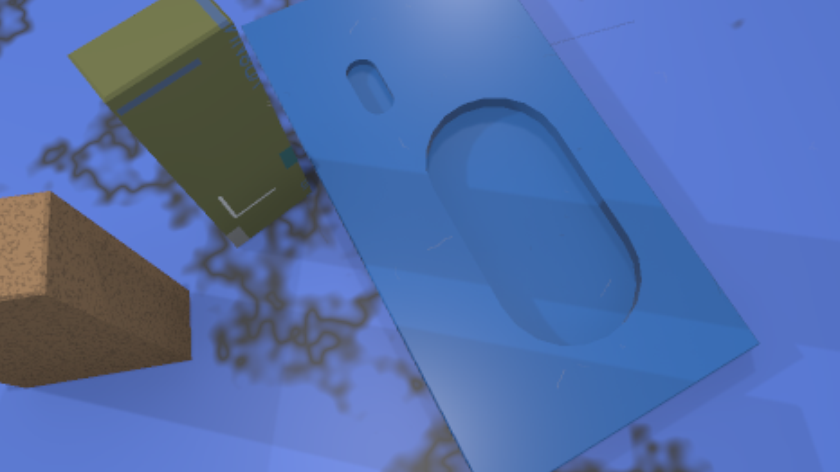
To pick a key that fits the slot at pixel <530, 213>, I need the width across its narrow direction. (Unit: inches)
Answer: 2 in.
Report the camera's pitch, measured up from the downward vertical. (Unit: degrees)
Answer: 19 degrees.
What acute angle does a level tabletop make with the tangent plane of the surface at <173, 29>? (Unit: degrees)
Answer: 0 degrees.
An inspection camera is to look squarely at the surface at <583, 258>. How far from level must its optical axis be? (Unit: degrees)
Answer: 90 degrees.
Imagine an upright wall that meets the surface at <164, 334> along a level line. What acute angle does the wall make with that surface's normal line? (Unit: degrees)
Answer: 90 degrees.
